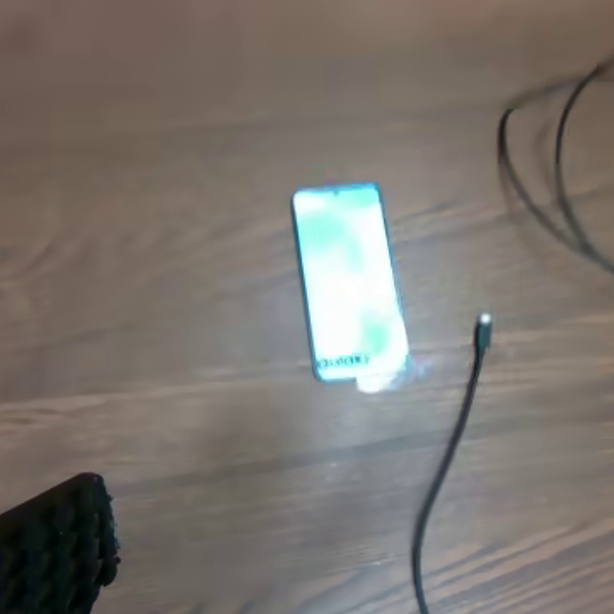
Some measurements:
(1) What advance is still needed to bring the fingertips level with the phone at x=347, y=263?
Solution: about 13.9 in
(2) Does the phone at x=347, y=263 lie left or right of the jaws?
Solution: left
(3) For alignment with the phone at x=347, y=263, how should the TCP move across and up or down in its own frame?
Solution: left by 1.1 in; down by 3.7 in
